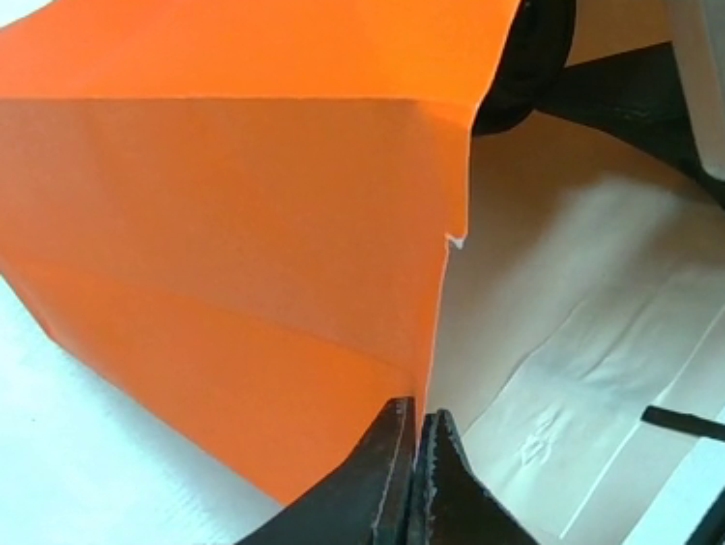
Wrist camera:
Q: What's the distance to the surface at [708, 480] from the camera position (millimetres)?
A: 349 mm
Q: What's the distance to the surface at [265, 503] from the camera position (millimetres)?
A: 318 mm
Q: What's the distance to the surface at [582, 87] from the camera position (millimetres)?
A: 259 mm
Q: What's the distance to the surface at [522, 143] from the camera position (millimetres)?
A: 296 mm
Q: What's the distance to the surface at [12, 418] from the camera position (millimetres)?
A: 321 mm
Q: What's the distance to the surface at [43, 431] from the camera position (millimetres)?
A: 320 mm
